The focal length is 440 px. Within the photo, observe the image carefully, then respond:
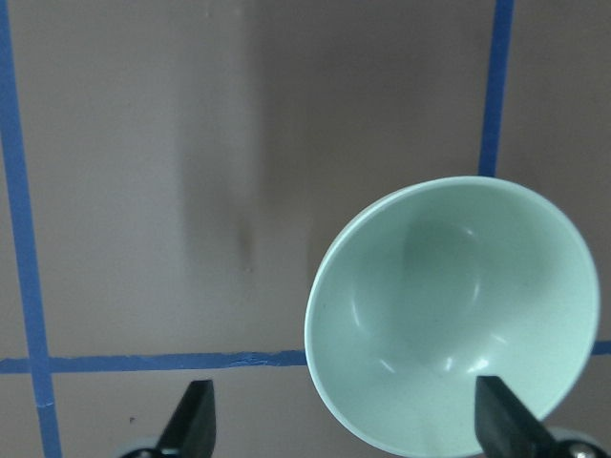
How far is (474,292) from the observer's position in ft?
0.746

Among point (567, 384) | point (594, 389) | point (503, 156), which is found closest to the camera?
point (567, 384)

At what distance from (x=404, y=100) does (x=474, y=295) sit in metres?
0.104

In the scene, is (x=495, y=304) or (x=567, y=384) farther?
(x=495, y=304)

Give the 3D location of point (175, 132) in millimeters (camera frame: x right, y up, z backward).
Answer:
(-62, 46, -206)

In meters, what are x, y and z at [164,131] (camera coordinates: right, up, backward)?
(-0.066, 0.046, -0.205)

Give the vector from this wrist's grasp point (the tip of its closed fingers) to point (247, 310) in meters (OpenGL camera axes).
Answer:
(-0.043, 0.017, -0.067)

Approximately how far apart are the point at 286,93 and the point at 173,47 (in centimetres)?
5.4

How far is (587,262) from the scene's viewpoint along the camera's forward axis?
0.606ft

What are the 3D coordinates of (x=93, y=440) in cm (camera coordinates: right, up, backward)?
(-11.4, -11.1, -23.3)

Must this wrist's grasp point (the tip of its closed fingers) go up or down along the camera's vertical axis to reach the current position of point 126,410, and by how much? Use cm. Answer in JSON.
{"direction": "down", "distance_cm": 3.7}

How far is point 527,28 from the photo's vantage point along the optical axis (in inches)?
8.07

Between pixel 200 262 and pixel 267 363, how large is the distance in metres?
0.064

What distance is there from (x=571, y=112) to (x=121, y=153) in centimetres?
21.6

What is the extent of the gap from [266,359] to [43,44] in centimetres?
18.1

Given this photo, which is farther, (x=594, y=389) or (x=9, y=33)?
(x=594, y=389)

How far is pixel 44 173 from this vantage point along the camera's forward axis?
0.673 ft

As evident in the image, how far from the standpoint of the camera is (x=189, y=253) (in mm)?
218

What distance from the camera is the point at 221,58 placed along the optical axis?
0.656 feet

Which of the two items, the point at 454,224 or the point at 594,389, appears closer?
the point at 454,224

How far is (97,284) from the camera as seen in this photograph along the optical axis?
21.8 centimetres

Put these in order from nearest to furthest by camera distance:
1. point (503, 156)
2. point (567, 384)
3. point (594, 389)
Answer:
1. point (567, 384)
2. point (503, 156)
3. point (594, 389)

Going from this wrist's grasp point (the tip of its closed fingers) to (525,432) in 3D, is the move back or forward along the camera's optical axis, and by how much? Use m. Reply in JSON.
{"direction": "back", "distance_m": 0.048}

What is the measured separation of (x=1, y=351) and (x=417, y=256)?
21.4cm

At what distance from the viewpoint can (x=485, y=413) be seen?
0.138 meters

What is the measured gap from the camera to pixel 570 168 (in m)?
0.222

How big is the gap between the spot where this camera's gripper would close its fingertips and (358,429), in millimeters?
33
